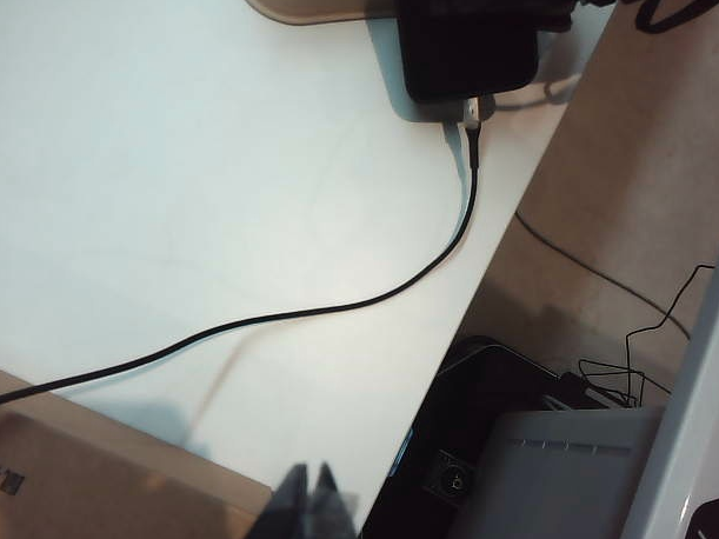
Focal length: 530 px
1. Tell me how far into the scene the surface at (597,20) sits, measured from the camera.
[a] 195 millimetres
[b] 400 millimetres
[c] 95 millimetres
b
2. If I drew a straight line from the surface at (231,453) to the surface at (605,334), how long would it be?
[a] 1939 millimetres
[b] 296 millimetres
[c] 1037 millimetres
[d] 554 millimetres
c
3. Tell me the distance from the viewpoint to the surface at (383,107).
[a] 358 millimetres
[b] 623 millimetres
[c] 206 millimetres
a
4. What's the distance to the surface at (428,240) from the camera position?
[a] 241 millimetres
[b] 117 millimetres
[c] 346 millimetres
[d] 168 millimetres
c
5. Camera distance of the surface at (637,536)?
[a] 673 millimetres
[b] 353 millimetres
b
